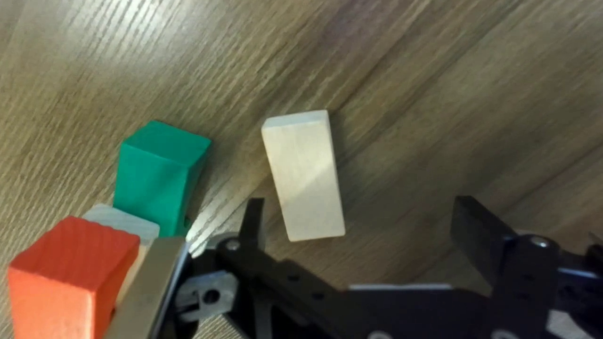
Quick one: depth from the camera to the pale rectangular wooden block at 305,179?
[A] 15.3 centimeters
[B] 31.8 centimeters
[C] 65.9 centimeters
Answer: A
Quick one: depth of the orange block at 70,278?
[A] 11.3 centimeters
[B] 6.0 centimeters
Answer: A
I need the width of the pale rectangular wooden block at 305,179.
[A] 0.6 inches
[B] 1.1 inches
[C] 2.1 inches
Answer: B
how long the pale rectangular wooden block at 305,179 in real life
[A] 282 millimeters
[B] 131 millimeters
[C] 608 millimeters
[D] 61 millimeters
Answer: D
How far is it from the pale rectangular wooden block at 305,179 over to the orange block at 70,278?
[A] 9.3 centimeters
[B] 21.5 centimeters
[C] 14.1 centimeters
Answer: A
